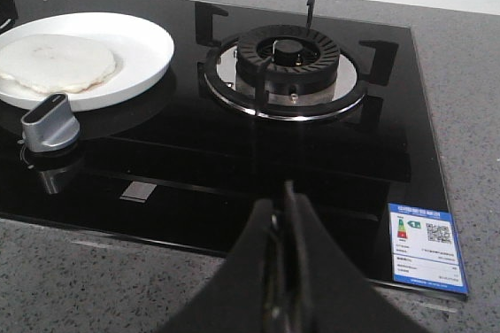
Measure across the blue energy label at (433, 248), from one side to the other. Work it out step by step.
True size ≈ 4.8 cm
Opposite edges: (391, 251), (458, 247)
Apparent size = √((458 - 391)² + (251 - 247)²) = 67 px
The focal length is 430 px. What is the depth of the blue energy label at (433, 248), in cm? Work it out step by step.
Distance = focal length · true size / apparent size = 430 · 4.8 / 67 = 30.8 cm
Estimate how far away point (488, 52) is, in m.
0.578
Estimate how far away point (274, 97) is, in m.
0.428
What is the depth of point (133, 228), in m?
0.300
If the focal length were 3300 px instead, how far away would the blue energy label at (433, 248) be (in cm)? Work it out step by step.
Distance = focal length · true size / apparent size = 3300 · 4.8 / 67 = 236.4 cm
